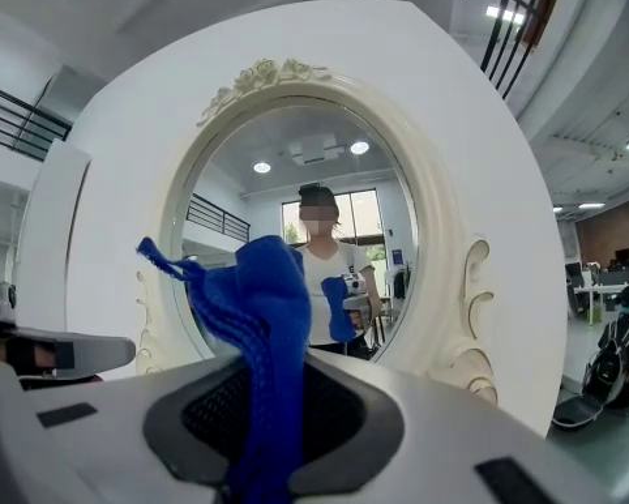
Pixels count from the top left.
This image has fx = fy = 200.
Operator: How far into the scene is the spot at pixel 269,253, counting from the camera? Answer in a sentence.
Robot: The spot at pixel 269,253 sits 0.096 meters from the camera.
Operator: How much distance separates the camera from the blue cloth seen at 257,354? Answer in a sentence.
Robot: In this image, the depth of the blue cloth seen at 257,354 is roughly 0.081 meters.
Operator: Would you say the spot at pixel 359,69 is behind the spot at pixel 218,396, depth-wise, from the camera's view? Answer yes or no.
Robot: yes
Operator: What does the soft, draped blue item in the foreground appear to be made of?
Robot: It appears to be made of fabric.
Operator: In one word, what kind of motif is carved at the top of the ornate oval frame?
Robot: Floral
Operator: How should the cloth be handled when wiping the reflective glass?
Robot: Gently, with light, even pressure.
